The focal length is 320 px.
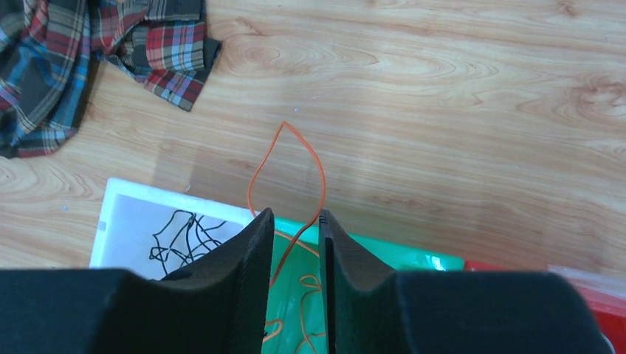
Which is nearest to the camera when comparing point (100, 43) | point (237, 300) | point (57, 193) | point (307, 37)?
point (237, 300)

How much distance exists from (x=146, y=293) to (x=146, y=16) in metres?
0.330

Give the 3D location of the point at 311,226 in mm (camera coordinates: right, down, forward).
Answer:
(1, 31, 193)

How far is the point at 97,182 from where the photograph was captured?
322mm

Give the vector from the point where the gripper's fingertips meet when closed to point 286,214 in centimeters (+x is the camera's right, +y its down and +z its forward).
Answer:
(-1.4, 1.5, 12.9)

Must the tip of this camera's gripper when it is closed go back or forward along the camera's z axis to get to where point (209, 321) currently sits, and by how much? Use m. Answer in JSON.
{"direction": "back", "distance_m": 0.095}

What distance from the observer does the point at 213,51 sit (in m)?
0.293

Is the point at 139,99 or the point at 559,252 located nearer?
the point at 559,252

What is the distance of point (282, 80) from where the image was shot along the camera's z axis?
287mm

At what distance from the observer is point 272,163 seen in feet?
0.931

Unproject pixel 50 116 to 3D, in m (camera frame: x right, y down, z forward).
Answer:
(-0.264, -0.060, 0.319)

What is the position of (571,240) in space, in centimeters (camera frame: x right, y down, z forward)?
(19.2, 4.8, 23.1)

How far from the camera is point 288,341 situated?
264 mm

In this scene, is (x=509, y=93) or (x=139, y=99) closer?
(x=509, y=93)

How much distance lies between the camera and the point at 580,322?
3.1 centimetres

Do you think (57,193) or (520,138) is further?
(57,193)

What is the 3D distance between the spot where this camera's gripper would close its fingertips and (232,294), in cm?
8.1

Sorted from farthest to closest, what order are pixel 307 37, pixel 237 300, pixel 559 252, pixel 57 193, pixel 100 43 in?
pixel 57 193 > pixel 100 43 > pixel 307 37 > pixel 559 252 > pixel 237 300

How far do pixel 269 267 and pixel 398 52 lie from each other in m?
0.218

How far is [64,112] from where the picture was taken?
1.035 ft

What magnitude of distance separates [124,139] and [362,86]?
241 millimetres

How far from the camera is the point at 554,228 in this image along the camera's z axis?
234 millimetres

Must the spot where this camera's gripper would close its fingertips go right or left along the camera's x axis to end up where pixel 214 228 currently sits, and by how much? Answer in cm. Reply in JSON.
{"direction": "left", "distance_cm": 7.4}

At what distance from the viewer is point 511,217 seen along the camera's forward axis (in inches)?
9.46

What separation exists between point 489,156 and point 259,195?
0.630 feet

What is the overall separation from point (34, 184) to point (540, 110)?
0.488 m

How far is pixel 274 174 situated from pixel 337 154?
0.191 feet
